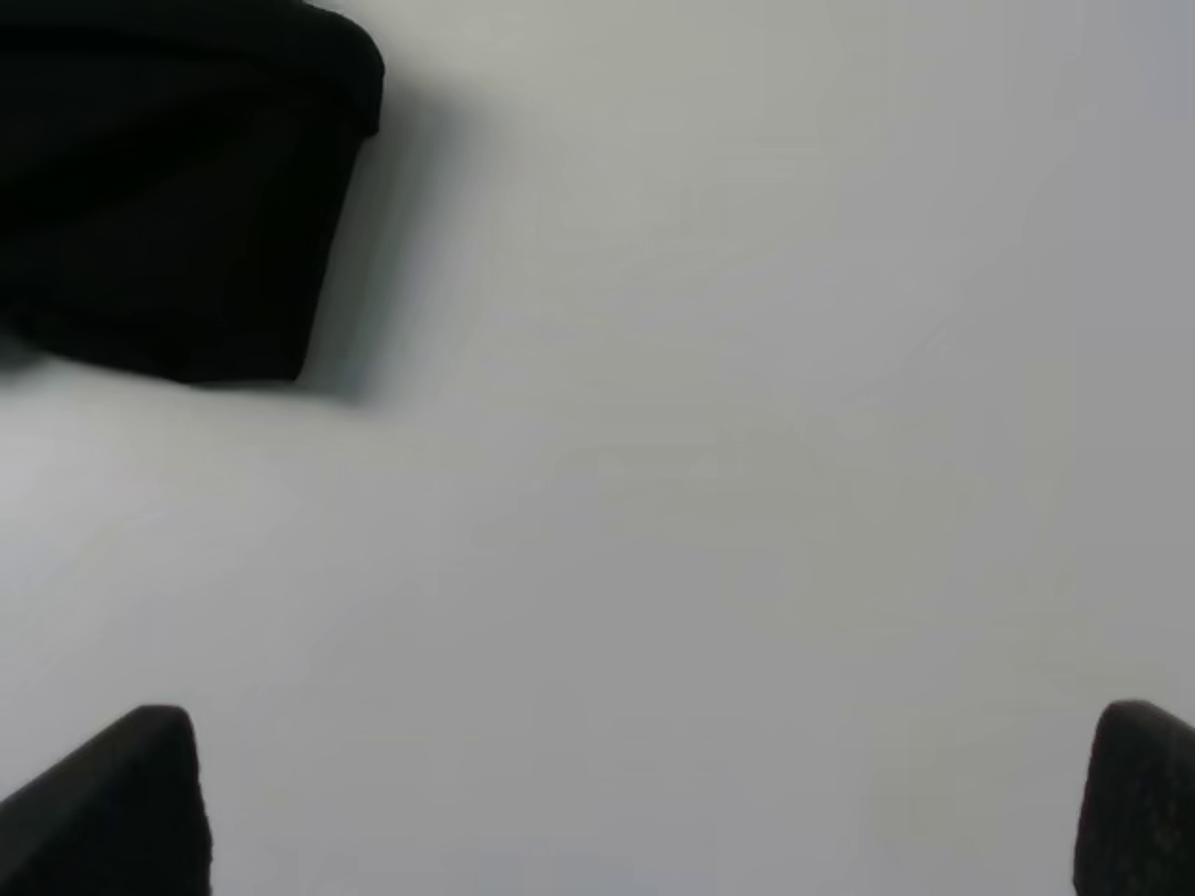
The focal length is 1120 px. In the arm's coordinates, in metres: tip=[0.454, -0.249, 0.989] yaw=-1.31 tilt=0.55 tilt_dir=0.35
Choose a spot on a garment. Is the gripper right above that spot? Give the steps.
Garment: at (180, 185)
Where the gripper would land: (648, 669)
Error right in the picture: about -0.161 m
Error up in the picture: about 0.168 m
Picture right, in the arm's axes = (cos(yaw), sin(yaw)) = (cos(-1.31), sin(-1.31)) = (0.258, -0.966)
Picture up, in the arm's axes = (-sin(yaw), cos(yaw)) = (0.966, 0.258)
Move = error right * picture right + error up * picture up = -0.161 * (0.258, -0.966) + 0.168 * (0.966, 0.258) = (0.121, 0.199) m
Goal = tip + move = (0.454, -0.249) + (0.121, 0.199) = (0.575, -0.050) m
Length of the move = sqrt(0.121^2 + 0.199^2) = 0.233 m
Lined up (within 0.02 m)? 0.233 >= 0.02, so no
